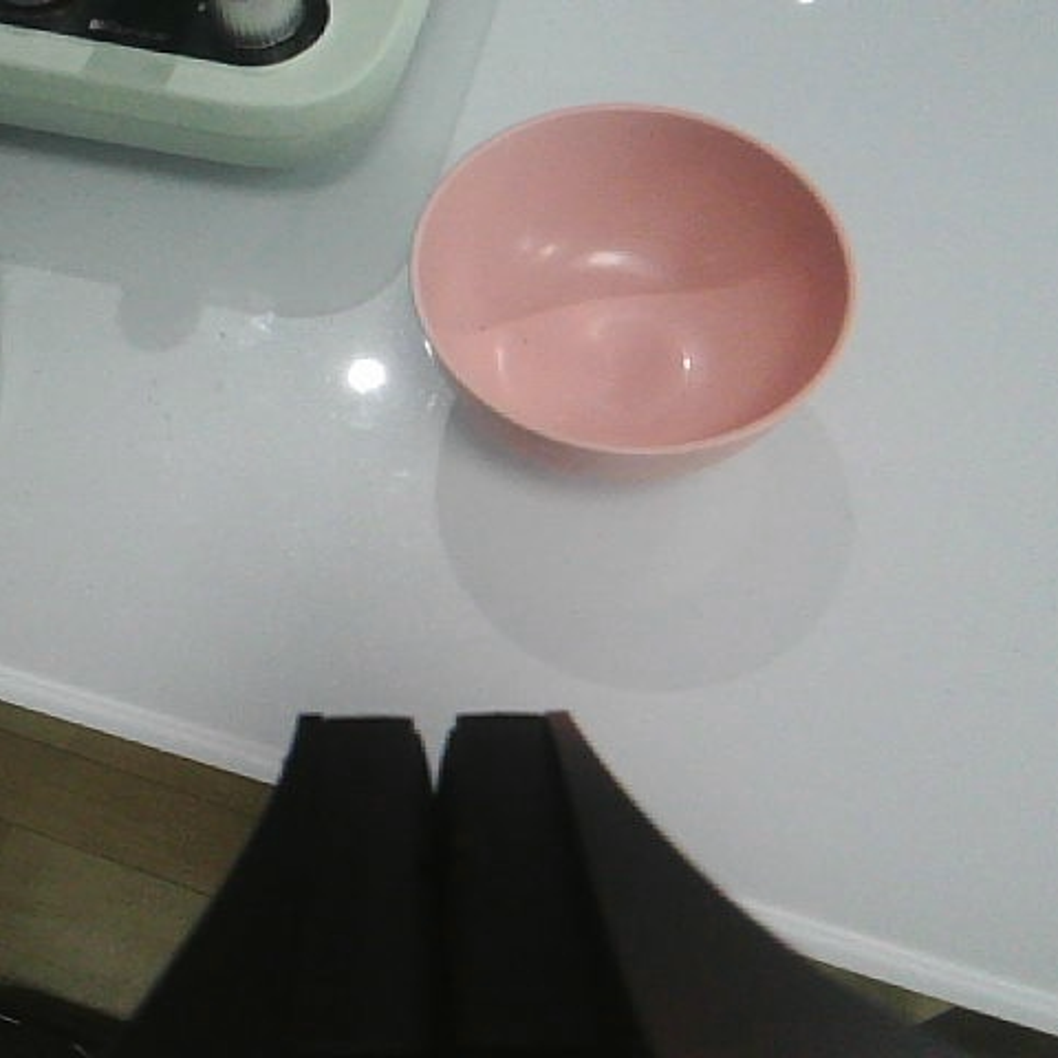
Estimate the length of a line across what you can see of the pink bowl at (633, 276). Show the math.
Real size ≈ 13.1 cm
Edges: (413, 279), (851, 279)
Size in pixels = 851 − 413 = 438 px
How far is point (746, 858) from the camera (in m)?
0.309
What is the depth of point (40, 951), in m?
1.050
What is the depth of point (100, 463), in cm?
37.5
